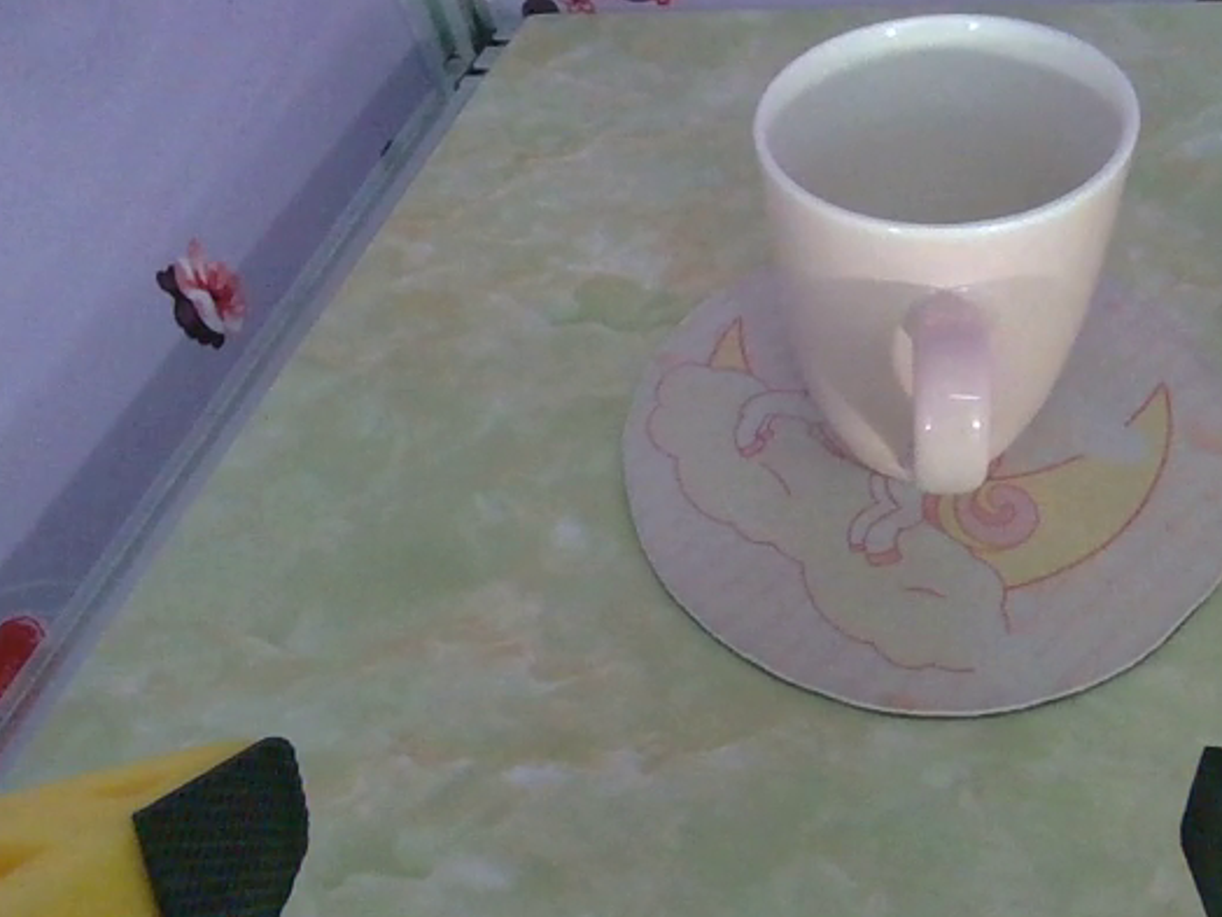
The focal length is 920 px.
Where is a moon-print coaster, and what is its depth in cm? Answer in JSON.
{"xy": [887, 598], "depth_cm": 24.0}
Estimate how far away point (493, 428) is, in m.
0.300
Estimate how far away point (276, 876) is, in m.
0.096
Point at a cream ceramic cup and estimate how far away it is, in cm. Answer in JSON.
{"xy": [945, 155], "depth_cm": 23.4}
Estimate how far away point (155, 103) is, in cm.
35.3
